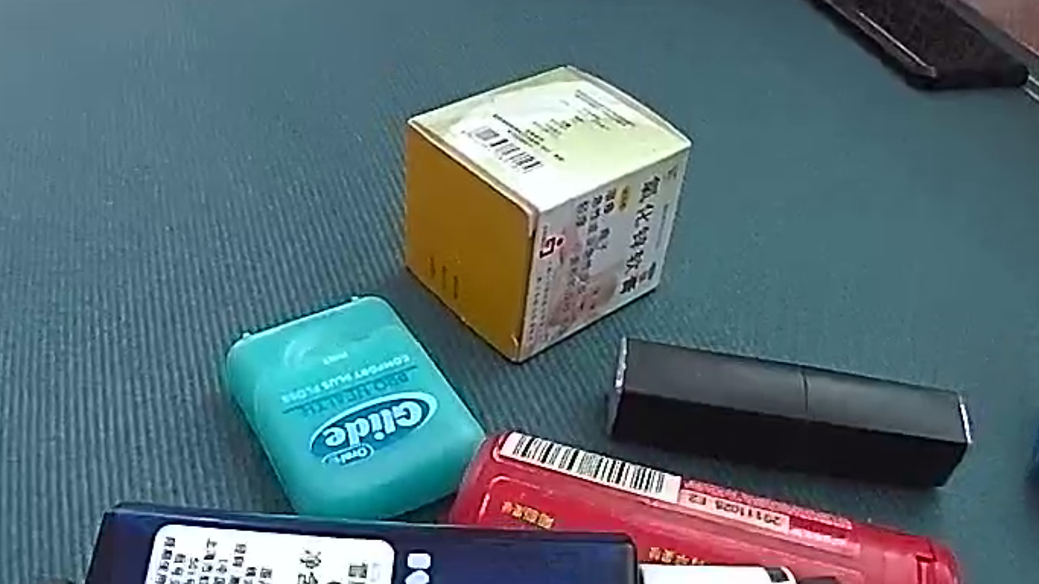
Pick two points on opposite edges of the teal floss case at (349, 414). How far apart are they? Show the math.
Real span ≈ 4.0 cm
Edge pixels: (266, 460), (437, 366)
Span in pixels = √((437 − 266)² + (460 − 366)²) = 195 px
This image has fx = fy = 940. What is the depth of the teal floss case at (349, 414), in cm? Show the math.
Depth = focal length × real span ÷ span in pixels = 940 × 4.0 ÷ 195 = 19.3 cm
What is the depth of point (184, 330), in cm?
22.0
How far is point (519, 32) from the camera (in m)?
0.342
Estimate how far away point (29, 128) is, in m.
0.283
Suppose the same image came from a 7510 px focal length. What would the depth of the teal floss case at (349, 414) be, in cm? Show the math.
Depth = focal length × real span ÷ span in pixels = 7510 × 4.0 ÷ 195 = 154.1 cm
